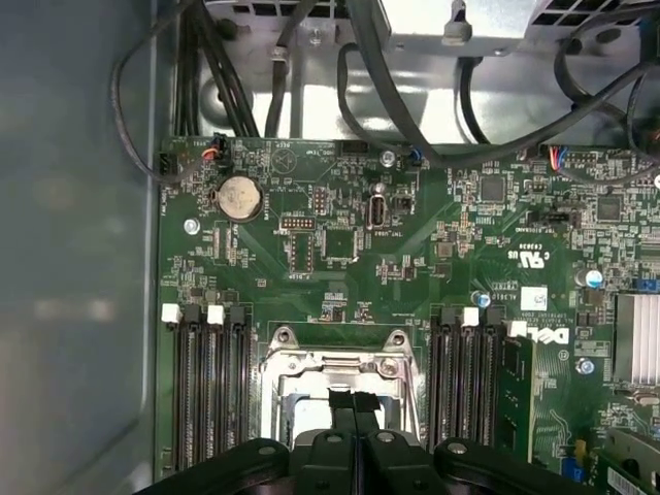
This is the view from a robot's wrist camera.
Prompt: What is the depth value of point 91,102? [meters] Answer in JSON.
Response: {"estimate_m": 0.142}

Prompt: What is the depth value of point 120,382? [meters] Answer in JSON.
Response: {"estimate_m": 0.171}

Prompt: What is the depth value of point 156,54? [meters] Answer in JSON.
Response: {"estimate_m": 0.192}

